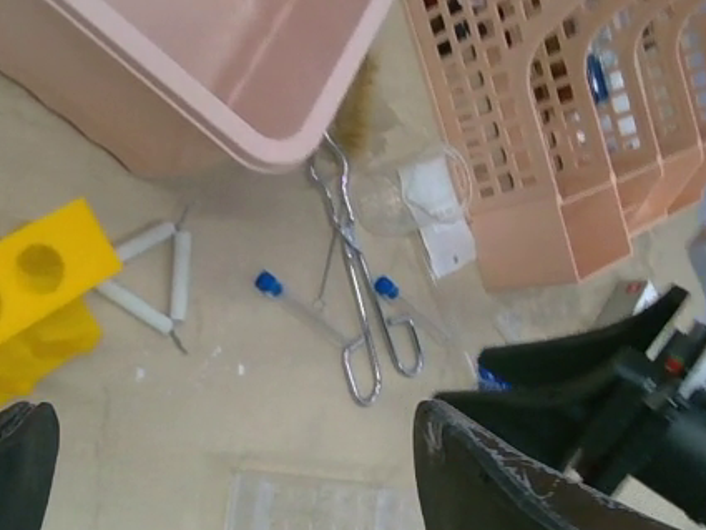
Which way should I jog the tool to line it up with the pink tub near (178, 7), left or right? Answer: left
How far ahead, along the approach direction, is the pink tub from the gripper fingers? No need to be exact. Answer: 0.37m
